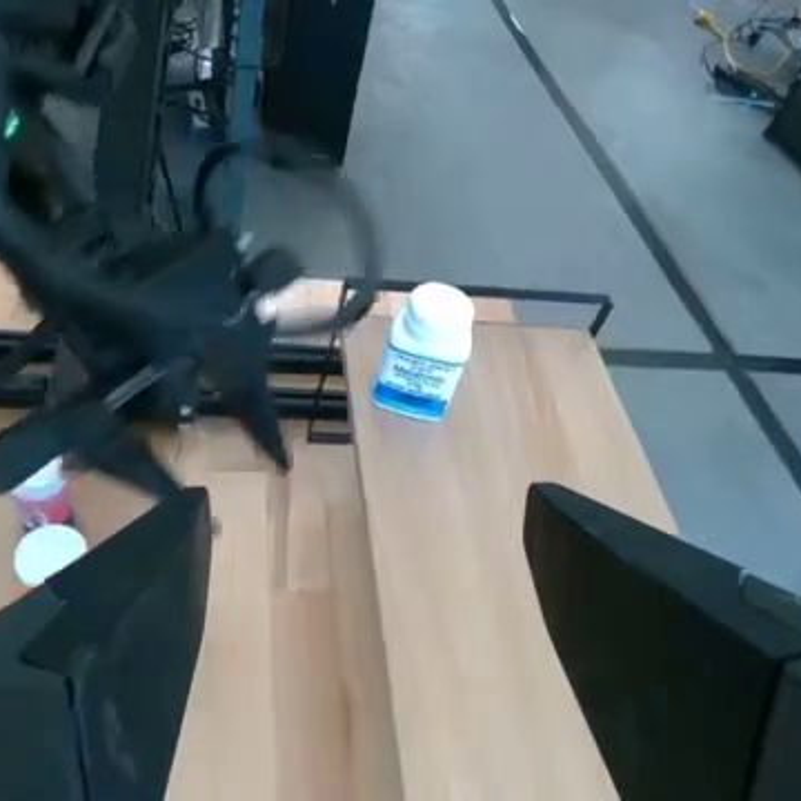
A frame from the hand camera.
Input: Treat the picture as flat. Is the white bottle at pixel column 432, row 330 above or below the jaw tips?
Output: Above.
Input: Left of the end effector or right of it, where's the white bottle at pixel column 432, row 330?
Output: Right.
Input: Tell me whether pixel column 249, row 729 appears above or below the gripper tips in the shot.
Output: Below.
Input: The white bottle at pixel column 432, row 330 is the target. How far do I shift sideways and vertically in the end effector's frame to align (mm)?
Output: 62 millimeters to the right, 58 millimeters down.
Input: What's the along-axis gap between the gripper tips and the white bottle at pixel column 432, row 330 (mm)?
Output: ~313 millimeters.
